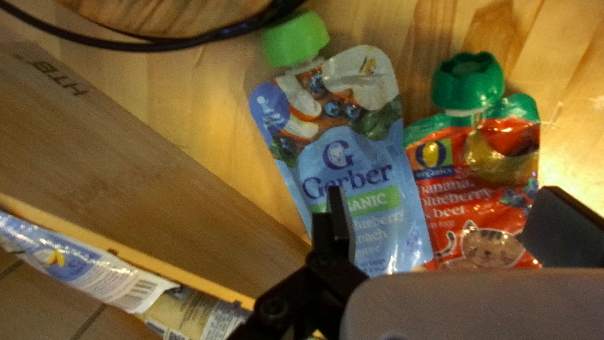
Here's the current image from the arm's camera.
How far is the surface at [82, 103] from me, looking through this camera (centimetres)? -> It's about 19.2 centimetres away.
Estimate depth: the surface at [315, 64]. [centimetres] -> I'd estimate 16.8 centimetres.
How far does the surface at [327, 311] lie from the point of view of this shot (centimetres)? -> It's about 10.5 centimetres away.
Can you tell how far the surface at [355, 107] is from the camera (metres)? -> Roughly 0.174 metres.
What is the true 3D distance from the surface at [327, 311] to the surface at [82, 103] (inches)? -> My estimate is 7.2 inches.
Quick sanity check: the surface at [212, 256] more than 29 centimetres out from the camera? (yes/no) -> no
